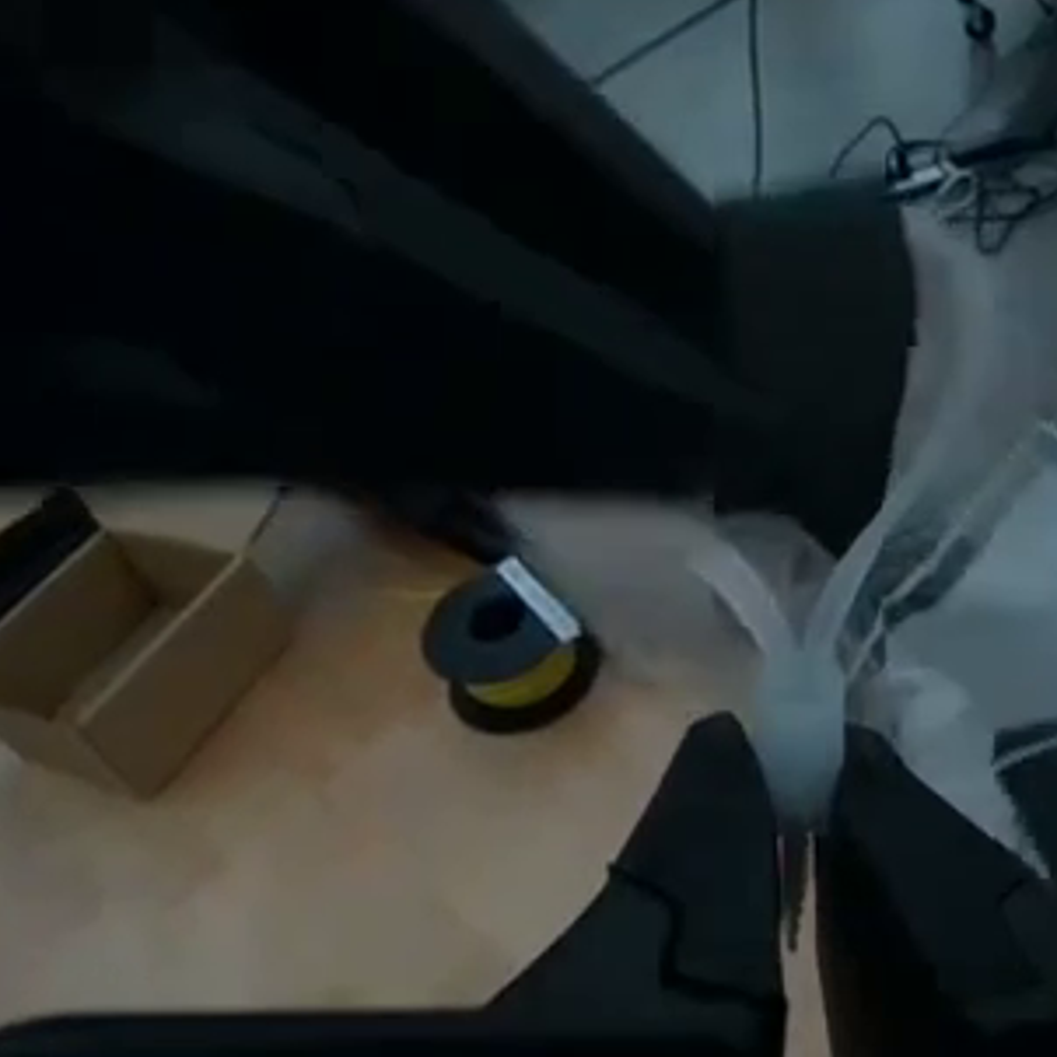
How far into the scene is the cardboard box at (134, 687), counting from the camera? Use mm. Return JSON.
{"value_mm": 471}
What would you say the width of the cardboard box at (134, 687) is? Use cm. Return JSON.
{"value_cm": 12.4}
